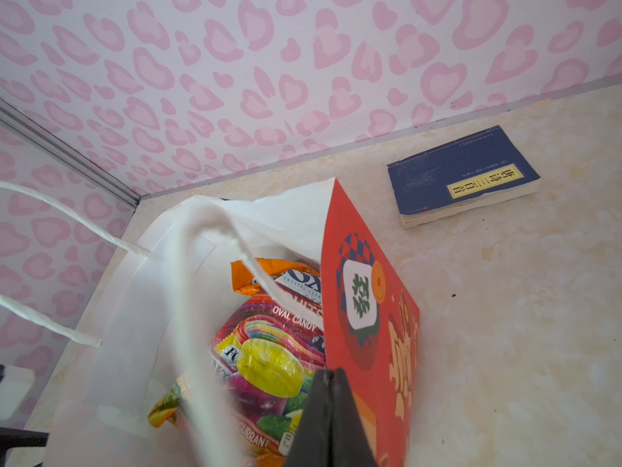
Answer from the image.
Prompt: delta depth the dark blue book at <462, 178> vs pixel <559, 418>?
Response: 5.8 inches

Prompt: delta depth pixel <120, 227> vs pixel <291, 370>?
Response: 25.9 inches

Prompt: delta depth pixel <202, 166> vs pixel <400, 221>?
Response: 11.9 inches

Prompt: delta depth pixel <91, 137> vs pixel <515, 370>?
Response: 16.6 inches

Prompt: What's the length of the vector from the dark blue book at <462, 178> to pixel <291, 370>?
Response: 14.1 inches

